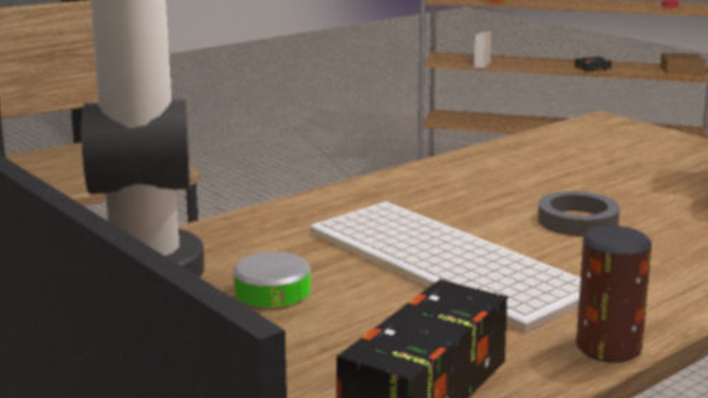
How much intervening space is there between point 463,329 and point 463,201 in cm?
52.4

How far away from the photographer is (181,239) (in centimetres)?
124.0

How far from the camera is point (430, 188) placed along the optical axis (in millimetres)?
1501

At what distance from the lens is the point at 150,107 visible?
3.712 ft

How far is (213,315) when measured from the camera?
2.380 ft

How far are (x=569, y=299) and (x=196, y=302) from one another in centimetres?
52.0

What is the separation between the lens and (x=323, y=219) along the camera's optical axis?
1.393 metres

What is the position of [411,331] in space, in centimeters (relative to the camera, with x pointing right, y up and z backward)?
(5.1, -11.8, -94.0)

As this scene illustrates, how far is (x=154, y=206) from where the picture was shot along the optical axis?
1.167 metres

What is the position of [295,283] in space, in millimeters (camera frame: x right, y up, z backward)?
(-64, -92, -1139)

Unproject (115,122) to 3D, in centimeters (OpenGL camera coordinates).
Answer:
(-25.7, 8.2, -113.0)

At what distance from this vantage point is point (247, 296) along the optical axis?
114.1cm

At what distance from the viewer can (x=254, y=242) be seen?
1321 millimetres

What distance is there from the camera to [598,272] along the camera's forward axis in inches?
39.40
